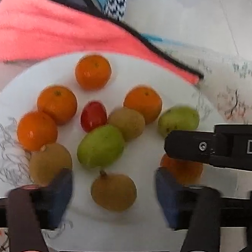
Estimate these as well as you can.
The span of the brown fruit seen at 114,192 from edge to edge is 3 centimeters.
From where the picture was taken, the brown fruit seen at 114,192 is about 18 centimeters away.
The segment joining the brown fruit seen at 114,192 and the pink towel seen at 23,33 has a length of 19 centimeters.
